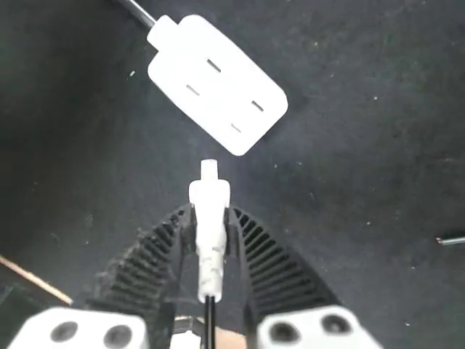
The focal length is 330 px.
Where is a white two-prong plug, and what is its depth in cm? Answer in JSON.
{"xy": [210, 193], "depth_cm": 12.8}
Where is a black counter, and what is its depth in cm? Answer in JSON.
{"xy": [378, 166], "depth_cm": 15.3}
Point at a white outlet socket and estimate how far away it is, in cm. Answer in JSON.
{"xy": [217, 83], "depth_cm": 13.3}
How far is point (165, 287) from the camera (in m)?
0.09
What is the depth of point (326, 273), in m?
0.18
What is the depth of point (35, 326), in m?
0.07
